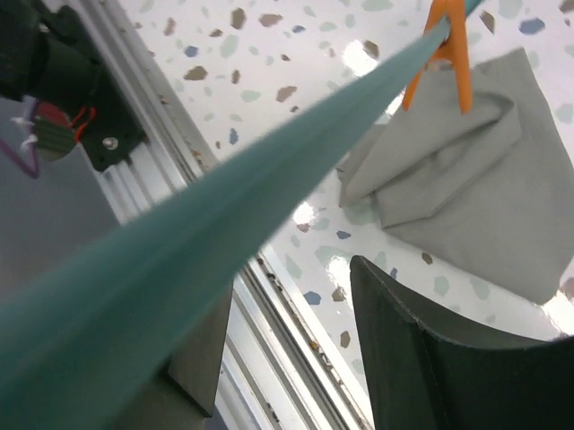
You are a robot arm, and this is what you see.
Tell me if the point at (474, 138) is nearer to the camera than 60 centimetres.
Yes.
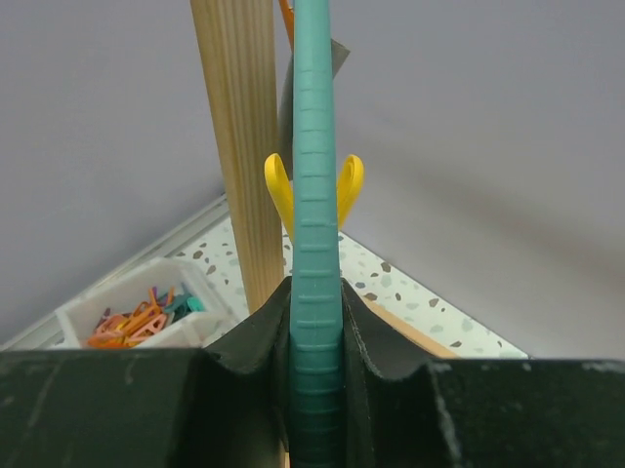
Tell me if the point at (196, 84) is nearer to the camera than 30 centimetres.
No.
